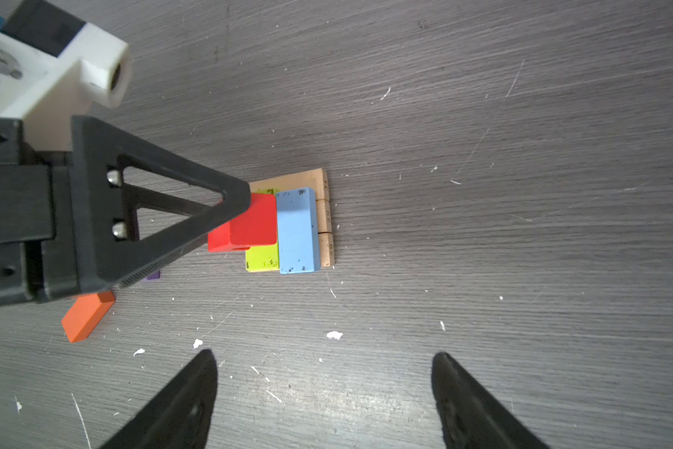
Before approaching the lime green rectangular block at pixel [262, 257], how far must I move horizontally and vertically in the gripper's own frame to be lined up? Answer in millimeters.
49mm to the left and 39mm down.
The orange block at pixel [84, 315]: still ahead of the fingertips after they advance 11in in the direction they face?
No.
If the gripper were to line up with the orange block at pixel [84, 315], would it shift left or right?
Left.
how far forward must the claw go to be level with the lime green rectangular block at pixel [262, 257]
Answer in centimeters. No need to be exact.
Roughly 11cm.
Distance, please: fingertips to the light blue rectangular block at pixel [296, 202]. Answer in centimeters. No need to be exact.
Roughly 13cm.
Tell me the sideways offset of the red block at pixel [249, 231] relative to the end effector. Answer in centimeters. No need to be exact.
4cm to the left.
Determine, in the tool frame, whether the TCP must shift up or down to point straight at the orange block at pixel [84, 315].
Down.
